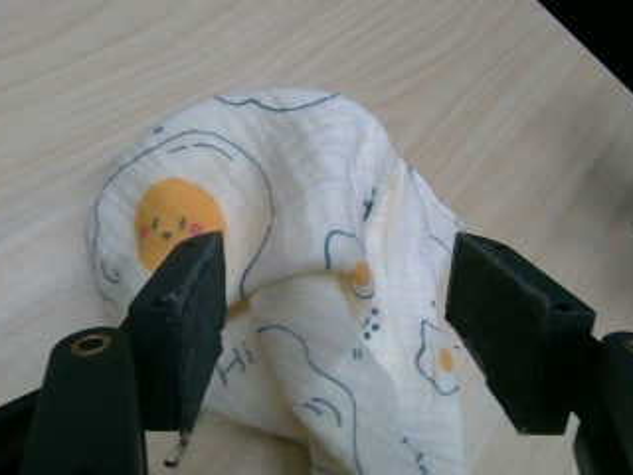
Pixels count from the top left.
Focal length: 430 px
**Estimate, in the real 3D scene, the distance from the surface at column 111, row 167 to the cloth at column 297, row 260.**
It comes to 9.5 cm.

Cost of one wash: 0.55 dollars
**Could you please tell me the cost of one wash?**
0.55 dollars

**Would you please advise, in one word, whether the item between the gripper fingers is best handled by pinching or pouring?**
Pinching

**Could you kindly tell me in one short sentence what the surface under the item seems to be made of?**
It seems to be light wood or a wood-effect laminate.

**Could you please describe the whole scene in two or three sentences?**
A crumpled white cloth printed with cartoon fried eggs and blue line drawings lies on a pale wood-grain surface. Two black gripper fingers reach in from the left and right, on either side of the cloth. The top right corner of the view is dark.

